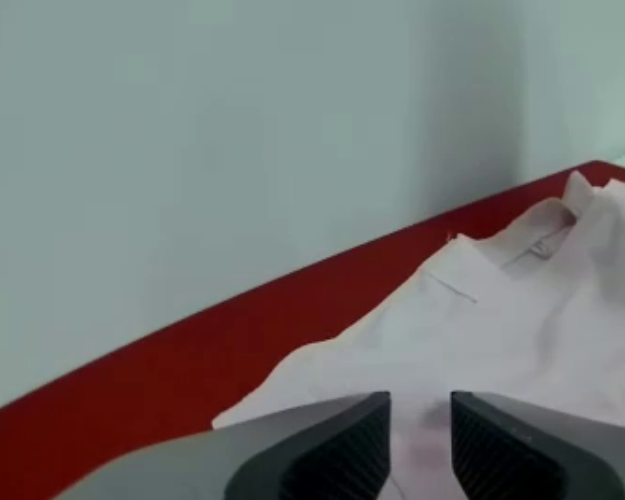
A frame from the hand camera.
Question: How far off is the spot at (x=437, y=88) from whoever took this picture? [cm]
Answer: 27.1 cm

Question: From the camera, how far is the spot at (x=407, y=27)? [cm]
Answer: 23.2 cm

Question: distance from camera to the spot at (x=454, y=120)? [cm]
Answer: 29.4 cm

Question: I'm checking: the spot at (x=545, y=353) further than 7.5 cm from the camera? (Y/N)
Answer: Y

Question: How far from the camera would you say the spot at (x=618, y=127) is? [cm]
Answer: 45.2 cm

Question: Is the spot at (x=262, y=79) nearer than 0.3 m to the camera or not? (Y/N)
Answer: Y

